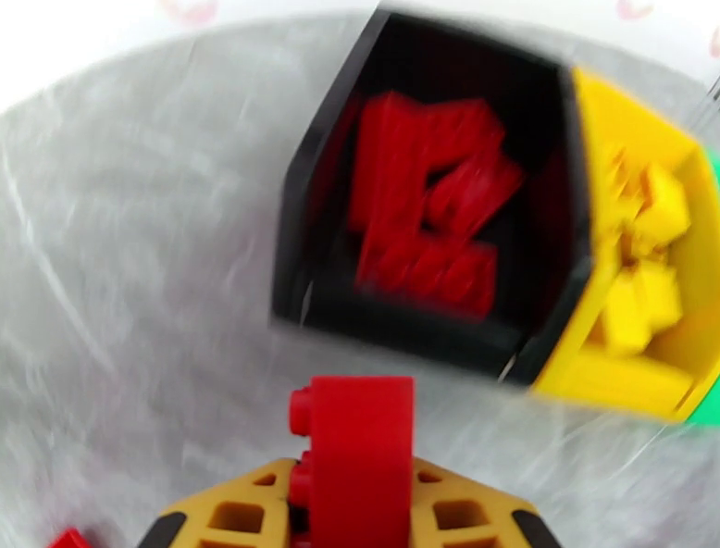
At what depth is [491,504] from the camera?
0.06 metres

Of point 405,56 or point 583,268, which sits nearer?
point 583,268

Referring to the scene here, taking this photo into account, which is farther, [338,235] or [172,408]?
[338,235]

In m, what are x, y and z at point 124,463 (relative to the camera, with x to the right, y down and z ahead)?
(-0.125, 0.100, 0.158)

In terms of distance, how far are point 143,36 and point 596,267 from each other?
1.311ft

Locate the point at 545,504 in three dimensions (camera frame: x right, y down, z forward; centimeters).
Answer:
(10.1, 12.3, 16.1)

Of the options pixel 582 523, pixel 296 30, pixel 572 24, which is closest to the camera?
pixel 582 523

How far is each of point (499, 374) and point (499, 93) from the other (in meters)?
0.17

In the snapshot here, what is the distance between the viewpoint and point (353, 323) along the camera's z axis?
0.521ft

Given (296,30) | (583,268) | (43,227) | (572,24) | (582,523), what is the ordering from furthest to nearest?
(572,24) > (296,30) > (43,227) > (582,523) > (583,268)

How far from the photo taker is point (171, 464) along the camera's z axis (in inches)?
6.36

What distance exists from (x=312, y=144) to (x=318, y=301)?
0.06 m

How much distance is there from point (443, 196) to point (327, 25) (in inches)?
8.50

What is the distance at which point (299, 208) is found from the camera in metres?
0.14

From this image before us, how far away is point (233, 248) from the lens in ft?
0.68

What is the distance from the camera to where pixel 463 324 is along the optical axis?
151 mm

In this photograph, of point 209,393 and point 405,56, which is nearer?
point 209,393

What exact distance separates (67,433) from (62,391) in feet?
0.09

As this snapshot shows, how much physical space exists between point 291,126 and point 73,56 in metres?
0.27

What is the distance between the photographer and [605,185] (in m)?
0.14

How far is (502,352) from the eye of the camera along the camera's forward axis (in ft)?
0.50

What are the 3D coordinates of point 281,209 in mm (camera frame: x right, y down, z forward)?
(-29, -24, 140)

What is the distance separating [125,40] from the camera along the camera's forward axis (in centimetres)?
26.6
